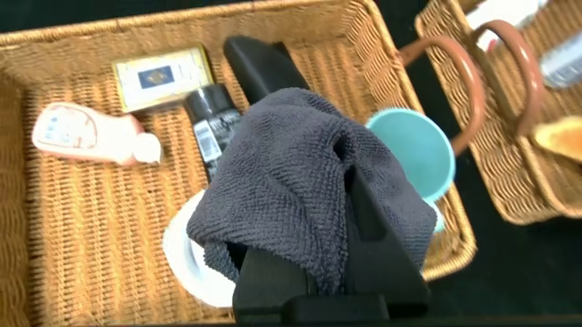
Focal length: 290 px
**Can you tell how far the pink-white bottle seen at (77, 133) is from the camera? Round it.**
Approximately 27 centimeters

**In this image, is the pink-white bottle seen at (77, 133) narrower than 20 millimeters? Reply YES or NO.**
NO

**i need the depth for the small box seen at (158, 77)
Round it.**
Approximately 31 centimeters

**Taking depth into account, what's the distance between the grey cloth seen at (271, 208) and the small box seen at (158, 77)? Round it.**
Approximately 29 centimeters

